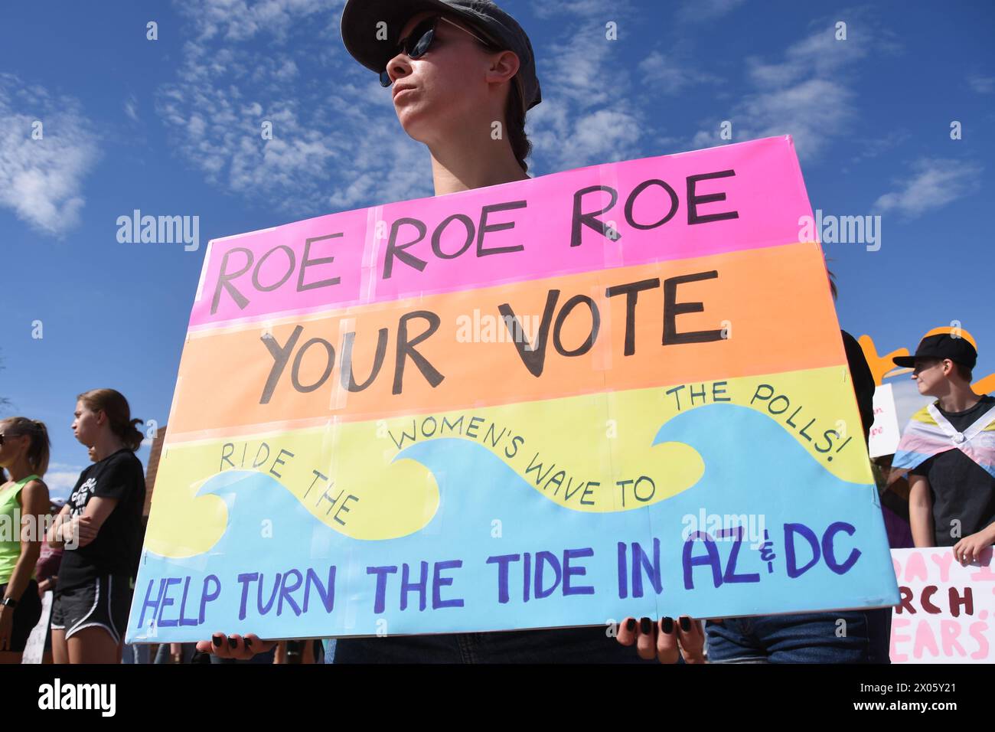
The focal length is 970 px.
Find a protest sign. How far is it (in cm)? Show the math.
Pixel: (516, 413)
Endpoints: (163, 466), (844, 364)
Apparent size = sqrt((844 - 163)^2 + (466 - 364)^2) = 689 px
Actual size ≈ 69.0 cm
Depth = focal length * actual size / apparent size = 970 * 69.0 / 689 = 97.1 cm
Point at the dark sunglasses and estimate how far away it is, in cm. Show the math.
Pixel: (422, 43)
Endpoints: (380, 72), (456, 24)
Apparent size = sqrt((456 - 380)^2 + (72 - 24)^2) = 90 px
Actual size ≈ 10.6 cm
Depth = focal length * actual size / apparent size = 970 * 10.6 / 90 = 114.2 cm
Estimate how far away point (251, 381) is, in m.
1.076
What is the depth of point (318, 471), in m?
1.002
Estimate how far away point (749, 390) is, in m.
0.908
